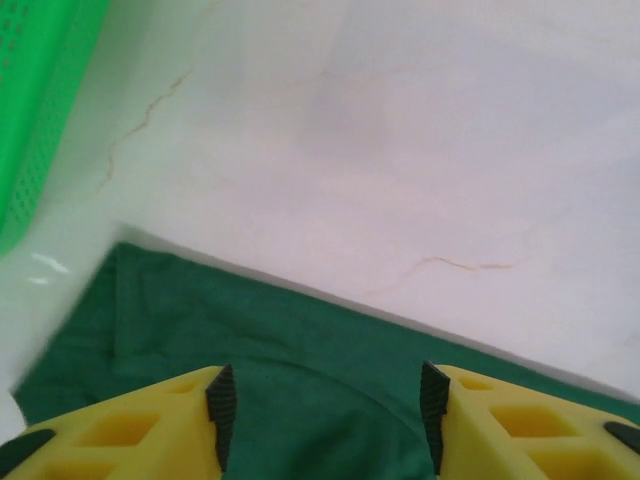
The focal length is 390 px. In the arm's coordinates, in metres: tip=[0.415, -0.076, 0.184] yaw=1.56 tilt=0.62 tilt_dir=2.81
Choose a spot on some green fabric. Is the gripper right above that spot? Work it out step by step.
Green fabric: pixel (299, 370)
Spot straight below the gripper: (269, 329)
Offset right in the picture ≈ 0.019 m
Offset up in the picture ≈ -0.026 m
Picture right, in the arm's axes = (cos(yaw), sin(yaw)) = (cos(1.56), sin(1.56)) = (0.011, 1.000)
Picture up, in the arm's axes = (-sin(yaw), cos(yaw)) = (-1.000, 0.011)
Move = offset right · picture right + offset up · picture up = 0.019 · (0.011, 1.000) + (-0.026) · (-1.000, 0.011) = (0.026, 0.019) m
Goal = tip + move = (0.415, -0.076) + (0.026, 0.019) = (0.441, -0.057) m
Distance to move = √(0.026² + 0.019²) = 0.032 m
Lined up (within 0.02 m)? 0.032 ≥ 0.02, so no
